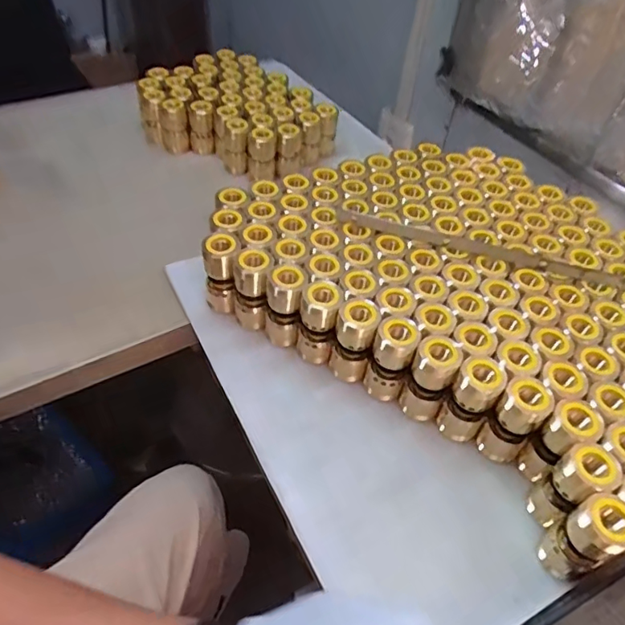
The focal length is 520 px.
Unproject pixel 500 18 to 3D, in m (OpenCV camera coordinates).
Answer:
(0.290, -0.454, 0.809)

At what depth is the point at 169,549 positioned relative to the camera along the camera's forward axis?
24.15 inches

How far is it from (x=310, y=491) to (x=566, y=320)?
0.302 meters

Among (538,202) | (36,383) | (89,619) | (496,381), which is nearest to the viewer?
(89,619)

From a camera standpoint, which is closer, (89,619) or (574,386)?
(89,619)

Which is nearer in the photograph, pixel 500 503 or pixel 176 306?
pixel 500 503

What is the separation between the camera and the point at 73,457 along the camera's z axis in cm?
117.3

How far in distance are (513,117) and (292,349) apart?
0.577 meters

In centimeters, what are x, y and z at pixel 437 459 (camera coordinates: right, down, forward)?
(11.8, 14.0, 49.6)

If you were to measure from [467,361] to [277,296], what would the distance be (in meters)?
0.197

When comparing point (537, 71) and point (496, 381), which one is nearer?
point (496, 381)

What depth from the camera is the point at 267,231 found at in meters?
0.574

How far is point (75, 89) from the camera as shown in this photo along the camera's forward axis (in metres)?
0.968

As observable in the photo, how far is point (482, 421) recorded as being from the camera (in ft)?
1.668

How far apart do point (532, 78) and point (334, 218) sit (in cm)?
45.6

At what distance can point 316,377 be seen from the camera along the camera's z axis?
0.561 meters

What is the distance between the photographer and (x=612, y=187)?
73.7cm

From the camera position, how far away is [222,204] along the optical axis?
0.609 metres

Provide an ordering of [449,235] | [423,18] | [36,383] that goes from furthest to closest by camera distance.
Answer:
1. [423,18]
2. [449,235]
3. [36,383]

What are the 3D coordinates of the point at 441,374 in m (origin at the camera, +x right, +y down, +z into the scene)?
(0.119, 0.057, 0.482)

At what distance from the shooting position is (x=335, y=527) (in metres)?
0.449

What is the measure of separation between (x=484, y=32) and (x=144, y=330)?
27.67 inches

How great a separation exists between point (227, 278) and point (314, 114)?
397 millimetres
